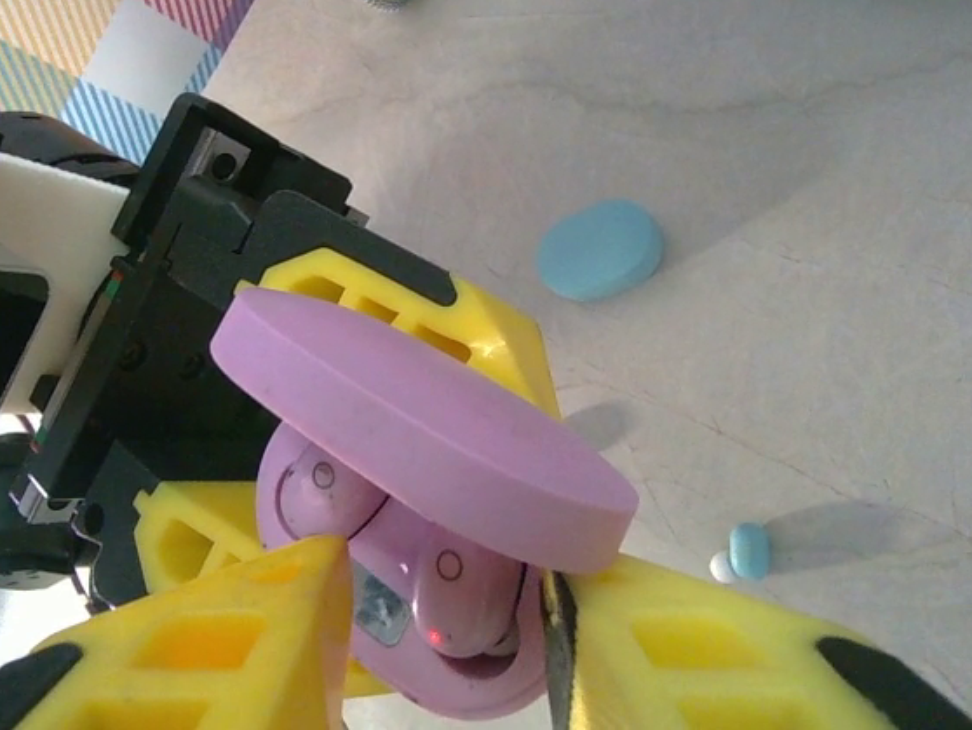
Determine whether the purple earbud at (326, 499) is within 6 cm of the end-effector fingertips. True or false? true
